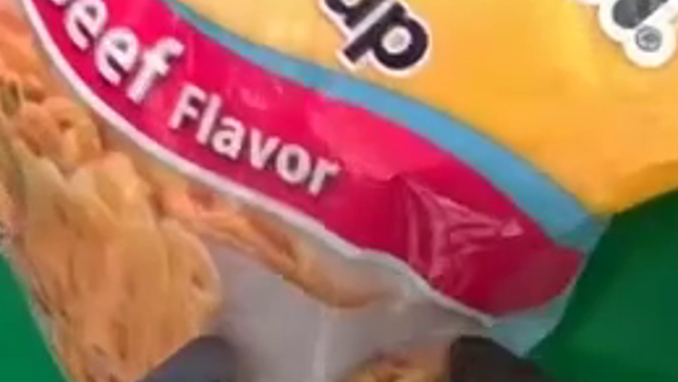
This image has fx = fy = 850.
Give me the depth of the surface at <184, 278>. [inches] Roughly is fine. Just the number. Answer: 4
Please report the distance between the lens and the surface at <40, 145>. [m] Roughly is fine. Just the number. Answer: 0.12
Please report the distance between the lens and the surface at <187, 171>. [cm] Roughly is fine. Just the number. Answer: 11
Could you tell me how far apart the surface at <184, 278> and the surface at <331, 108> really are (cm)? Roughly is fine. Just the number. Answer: 3
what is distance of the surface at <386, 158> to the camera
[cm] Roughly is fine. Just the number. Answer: 10
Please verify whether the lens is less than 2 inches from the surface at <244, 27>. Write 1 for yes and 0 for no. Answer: 0
